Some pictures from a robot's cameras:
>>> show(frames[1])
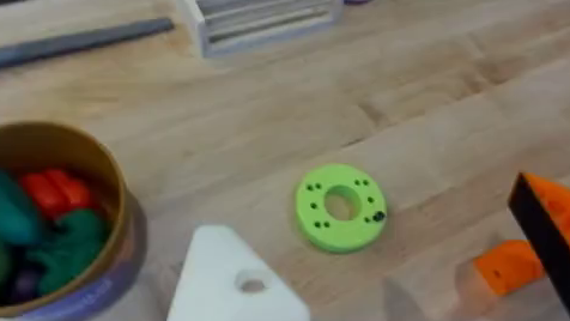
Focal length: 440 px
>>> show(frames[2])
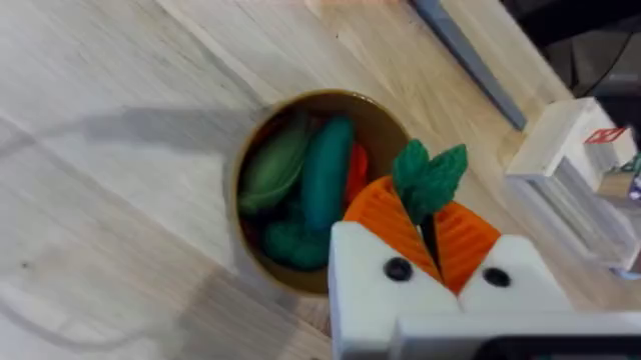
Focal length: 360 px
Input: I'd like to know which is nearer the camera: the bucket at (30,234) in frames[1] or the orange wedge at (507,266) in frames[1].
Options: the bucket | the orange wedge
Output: the bucket
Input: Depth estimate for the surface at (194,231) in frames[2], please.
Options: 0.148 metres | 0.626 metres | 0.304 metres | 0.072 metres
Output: 0.304 metres
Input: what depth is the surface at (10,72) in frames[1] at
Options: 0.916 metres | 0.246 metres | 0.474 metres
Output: 0.474 metres
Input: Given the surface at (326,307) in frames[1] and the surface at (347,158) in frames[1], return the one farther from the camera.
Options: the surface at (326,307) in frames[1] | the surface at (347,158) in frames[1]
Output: the surface at (347,158) in frames[1]
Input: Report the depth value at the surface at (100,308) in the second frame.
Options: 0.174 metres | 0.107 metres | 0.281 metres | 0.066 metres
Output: 0.281 metres
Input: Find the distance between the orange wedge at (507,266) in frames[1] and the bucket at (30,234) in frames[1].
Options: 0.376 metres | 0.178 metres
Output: 0.376 metres
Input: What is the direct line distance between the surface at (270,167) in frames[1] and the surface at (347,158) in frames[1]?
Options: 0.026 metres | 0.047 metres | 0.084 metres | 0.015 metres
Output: 0.084 metres
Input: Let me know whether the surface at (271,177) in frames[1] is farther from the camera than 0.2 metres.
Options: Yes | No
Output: Yes
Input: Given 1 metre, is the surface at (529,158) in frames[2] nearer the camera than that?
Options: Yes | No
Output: Yes
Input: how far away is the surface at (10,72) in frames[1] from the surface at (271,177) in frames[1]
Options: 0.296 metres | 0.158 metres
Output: 0.296 metres
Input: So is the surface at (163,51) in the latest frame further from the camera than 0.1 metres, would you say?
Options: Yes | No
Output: Yes
